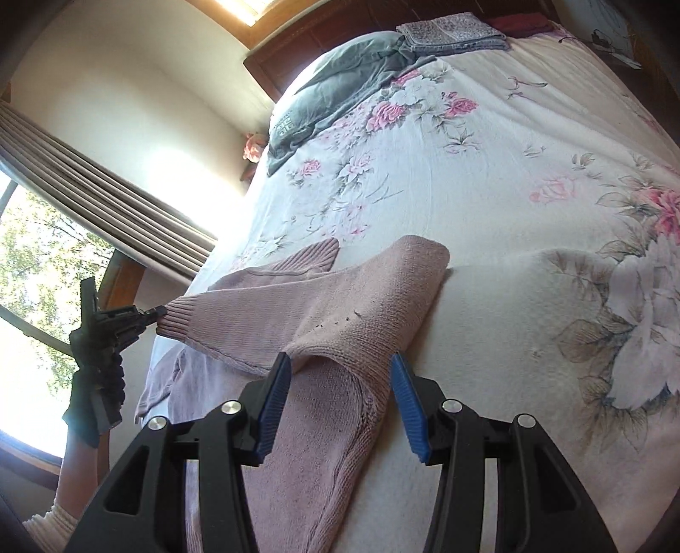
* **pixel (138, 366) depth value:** 1014 millimeters.
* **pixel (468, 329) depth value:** 156 millimeters.
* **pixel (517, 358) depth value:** 128 millimeters.
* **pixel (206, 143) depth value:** 1469 millimeters.
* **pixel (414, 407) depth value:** 82 millimeters.
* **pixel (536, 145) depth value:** 297 millimeters.
